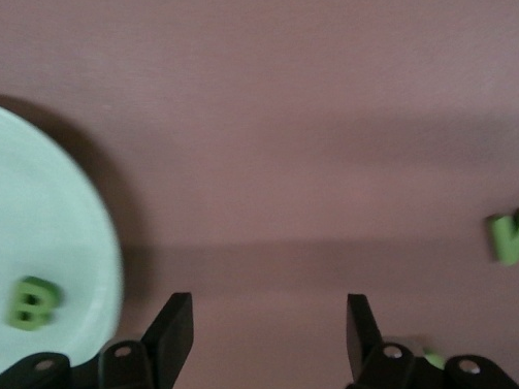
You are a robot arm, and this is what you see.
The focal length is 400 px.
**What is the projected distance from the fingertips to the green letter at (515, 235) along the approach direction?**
8.2 cm

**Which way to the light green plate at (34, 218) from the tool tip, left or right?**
left

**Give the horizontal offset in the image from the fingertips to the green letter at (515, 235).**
right by 14.7 cm

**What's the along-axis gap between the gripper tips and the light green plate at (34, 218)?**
7.5 cm

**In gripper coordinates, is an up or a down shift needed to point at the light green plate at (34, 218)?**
up

